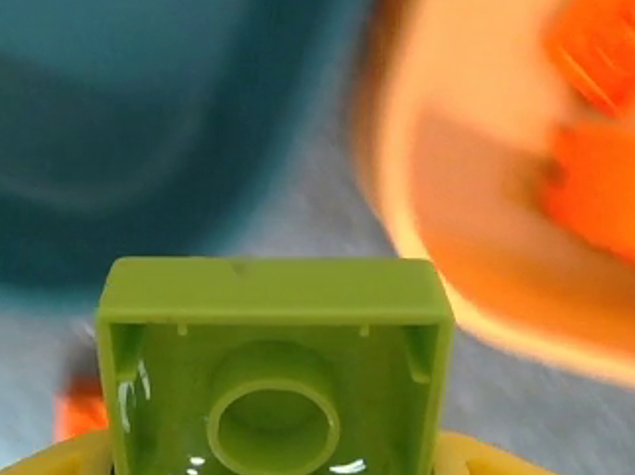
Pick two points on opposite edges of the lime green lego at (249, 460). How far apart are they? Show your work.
Physical size ≈ 2.9 cm
Edge pixels: (115, 460), (430, 460)
Apparent size = 430 - 115 = 315 px
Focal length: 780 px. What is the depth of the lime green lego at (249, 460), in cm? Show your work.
Distance = focal length · physical size / apparent size = 780 · 2.9 / 315 = 7.2 cm
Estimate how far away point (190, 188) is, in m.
0.212
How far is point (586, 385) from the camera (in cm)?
26.9
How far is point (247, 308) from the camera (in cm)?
6.8
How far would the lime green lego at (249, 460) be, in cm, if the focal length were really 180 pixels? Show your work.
Distance = focal length · physical size / apparent size = 180 · 2.9 / 315 = 1.7 cm
